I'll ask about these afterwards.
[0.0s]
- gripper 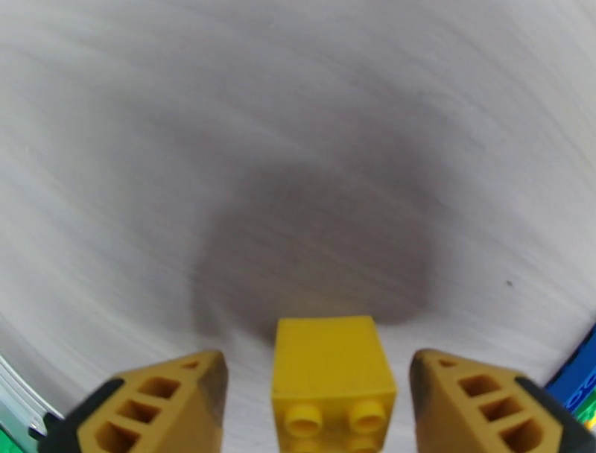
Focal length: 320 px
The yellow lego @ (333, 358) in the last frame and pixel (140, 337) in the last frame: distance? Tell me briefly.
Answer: That's roughly 7.8 cm.
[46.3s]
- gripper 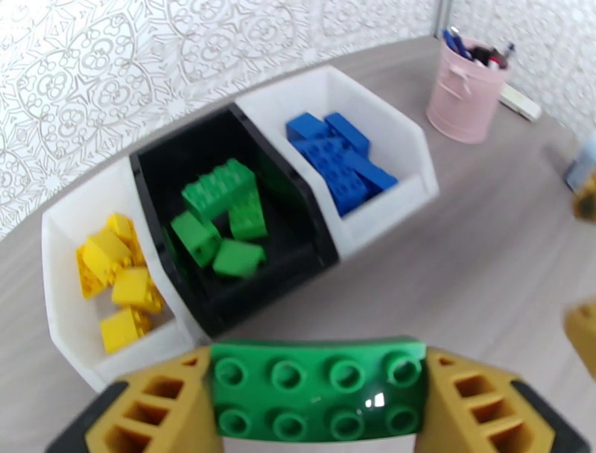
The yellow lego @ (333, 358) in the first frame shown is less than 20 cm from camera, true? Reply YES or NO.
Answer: YES
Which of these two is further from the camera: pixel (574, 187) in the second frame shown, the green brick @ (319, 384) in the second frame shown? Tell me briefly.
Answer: Pixel (574, 187) in the second frame shown is more distant.
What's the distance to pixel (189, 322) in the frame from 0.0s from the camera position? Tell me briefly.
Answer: Around 10.1 cm.
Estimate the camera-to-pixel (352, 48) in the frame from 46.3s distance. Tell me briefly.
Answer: Its depth is about 53.0 cm.
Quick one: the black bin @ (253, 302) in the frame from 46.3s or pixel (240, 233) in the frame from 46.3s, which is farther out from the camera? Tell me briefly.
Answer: pixel (240, 233) in the frame from 46.3s
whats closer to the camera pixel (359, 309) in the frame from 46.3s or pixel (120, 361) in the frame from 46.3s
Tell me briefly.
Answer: Pixel (120, 361) in the frame from 46.3s is closest.
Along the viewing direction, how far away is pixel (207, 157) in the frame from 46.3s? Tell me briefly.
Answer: Somewhere near 30.6 cm.
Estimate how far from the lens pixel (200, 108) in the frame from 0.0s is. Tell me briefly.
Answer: Pixel (200, 108) in the frame from 0.0s sits about 8.5 cm away.
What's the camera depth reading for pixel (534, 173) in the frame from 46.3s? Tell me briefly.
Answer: Pixel (534, 173) in the frame from 46.3s sits about 33.6 cm away.
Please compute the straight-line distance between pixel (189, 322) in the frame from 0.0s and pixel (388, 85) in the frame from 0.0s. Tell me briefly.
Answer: That's roughly 10.4 cm.
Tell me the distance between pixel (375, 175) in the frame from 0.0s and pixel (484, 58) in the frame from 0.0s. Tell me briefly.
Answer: The distance is about 5.9 cm.
